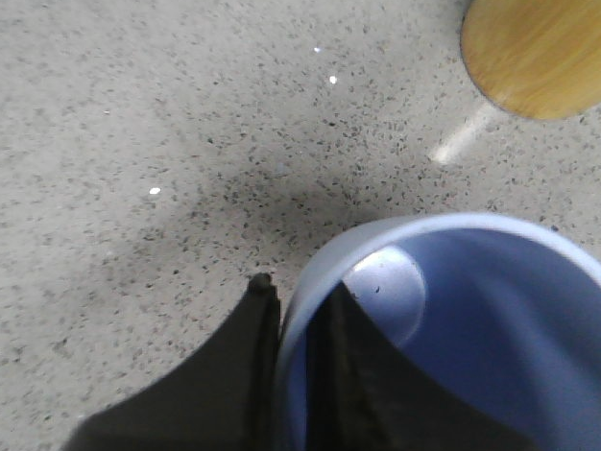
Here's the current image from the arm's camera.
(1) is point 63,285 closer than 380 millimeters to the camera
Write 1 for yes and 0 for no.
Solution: 1
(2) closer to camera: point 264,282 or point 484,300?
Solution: point 264,282
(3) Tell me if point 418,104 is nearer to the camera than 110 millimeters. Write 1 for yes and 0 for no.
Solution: 0
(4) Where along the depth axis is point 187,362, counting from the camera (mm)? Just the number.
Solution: 77
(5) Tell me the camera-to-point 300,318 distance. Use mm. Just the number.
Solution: 97
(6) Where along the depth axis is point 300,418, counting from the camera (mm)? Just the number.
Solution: 122
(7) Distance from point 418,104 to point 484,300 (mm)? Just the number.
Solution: 117
